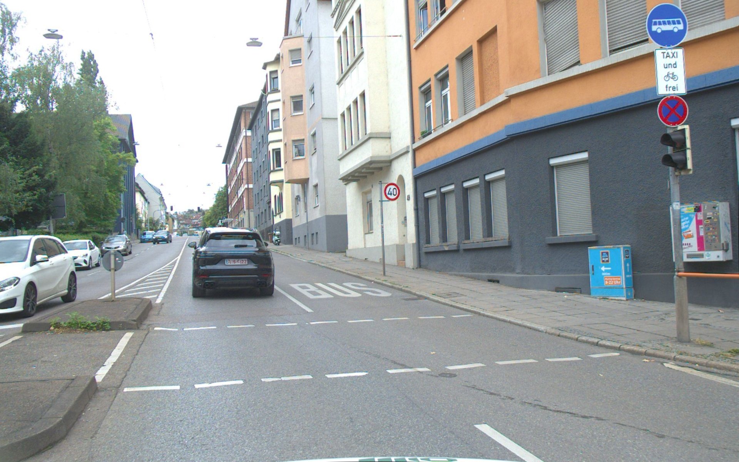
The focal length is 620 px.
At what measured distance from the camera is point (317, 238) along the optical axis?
131ft

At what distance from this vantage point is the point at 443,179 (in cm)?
2014

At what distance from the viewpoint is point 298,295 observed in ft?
52.2

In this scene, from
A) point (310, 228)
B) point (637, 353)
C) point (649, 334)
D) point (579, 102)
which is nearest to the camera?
point (637, 353)

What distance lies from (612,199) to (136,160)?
6184 cm

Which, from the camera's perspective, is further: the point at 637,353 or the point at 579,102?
the point at 579,102

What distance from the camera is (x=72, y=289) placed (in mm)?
14750

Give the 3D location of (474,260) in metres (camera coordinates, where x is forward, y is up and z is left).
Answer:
(18.14, -0.92, -2.89)

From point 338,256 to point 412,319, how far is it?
70.5 feet

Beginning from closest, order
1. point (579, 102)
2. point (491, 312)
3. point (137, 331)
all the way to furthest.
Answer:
point (137, 331)
point (491, 312)
point (579, 102)

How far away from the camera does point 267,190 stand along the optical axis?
65.0 metres

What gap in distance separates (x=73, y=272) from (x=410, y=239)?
1194 cm

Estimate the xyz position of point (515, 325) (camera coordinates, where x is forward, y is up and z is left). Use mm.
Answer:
(10727, -1617, -2419)

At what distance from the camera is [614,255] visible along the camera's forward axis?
12.8 metres

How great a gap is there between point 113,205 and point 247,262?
58.2 m

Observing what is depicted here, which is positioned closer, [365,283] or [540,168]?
[540,168]

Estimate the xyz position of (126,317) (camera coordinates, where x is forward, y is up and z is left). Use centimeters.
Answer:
(1055, -145, 423)

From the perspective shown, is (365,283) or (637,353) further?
(365,283)

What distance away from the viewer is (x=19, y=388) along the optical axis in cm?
563

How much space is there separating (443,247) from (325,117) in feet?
61.8

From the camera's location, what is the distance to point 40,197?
135ft

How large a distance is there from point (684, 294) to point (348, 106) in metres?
18.7

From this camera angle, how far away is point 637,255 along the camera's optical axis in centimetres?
1281
